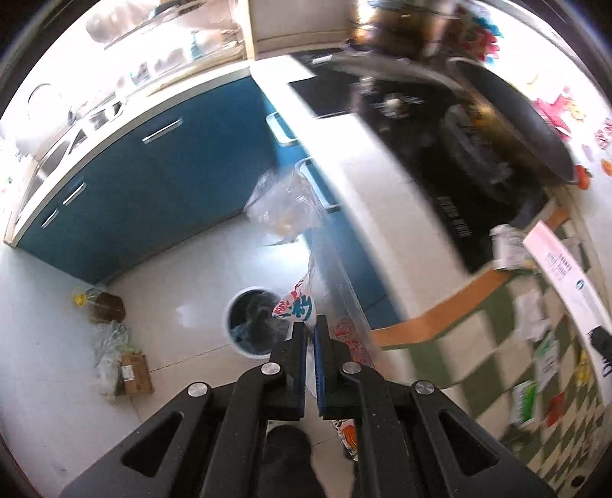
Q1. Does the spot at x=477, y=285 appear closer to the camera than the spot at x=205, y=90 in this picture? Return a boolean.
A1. True

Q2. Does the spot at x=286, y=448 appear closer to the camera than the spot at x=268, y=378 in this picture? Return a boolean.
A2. False

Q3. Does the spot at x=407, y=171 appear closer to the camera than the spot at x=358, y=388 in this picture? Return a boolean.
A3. False

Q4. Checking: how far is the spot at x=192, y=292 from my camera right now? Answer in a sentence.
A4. The distance from the camera to the spot at x=192, y=292 comes out to 103.7 cm.

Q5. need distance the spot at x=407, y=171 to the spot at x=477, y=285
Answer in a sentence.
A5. Taking depth into account, the spot at x=407, y=171 and the spot at x=477, y=285 are 20.6 cm apart.

